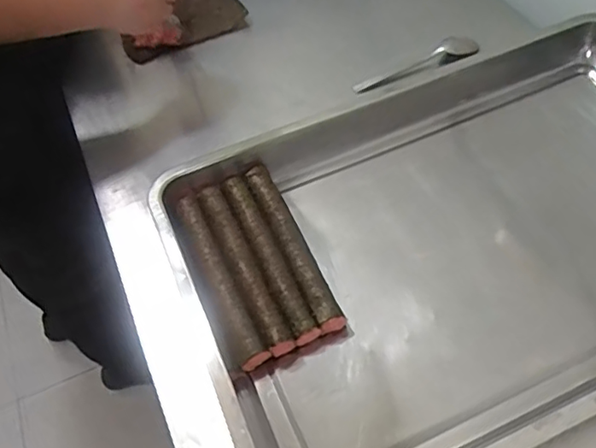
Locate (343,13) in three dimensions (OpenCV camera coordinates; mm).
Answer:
(66, -302, 817)

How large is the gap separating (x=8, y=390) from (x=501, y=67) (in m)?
1.27

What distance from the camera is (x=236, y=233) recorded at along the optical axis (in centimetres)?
56.6

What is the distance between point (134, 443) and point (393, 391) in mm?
1085

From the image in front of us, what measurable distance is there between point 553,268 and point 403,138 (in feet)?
0.71

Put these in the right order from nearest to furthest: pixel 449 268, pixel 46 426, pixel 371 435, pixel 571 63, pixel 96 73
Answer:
pixel 371 435 → pixel 449 268 → pixel 571 63 → pixel 96 73 → pixel 46 426

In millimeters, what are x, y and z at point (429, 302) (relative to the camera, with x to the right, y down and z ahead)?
(124, 74, 534)

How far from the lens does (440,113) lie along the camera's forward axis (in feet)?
2.17

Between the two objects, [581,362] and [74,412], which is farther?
[74,412]

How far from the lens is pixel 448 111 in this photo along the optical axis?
66.2 cm

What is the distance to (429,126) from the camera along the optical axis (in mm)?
655

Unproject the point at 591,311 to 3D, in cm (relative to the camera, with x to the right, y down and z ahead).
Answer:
(26.6, 8.0, 51.1)

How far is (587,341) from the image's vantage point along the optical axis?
19.41 inches

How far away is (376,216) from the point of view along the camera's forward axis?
600 mm

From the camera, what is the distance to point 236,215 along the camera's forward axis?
22.80 inches

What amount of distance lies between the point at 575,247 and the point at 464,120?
194mm

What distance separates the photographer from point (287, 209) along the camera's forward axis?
0.59 metres

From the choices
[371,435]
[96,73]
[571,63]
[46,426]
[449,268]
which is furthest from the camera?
[46,426]

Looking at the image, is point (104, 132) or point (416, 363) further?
point (104, 132)

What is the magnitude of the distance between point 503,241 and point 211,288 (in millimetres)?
289

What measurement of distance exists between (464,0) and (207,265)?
1.808 feet

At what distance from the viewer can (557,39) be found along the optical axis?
666mm

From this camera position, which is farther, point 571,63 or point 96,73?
point 96,73
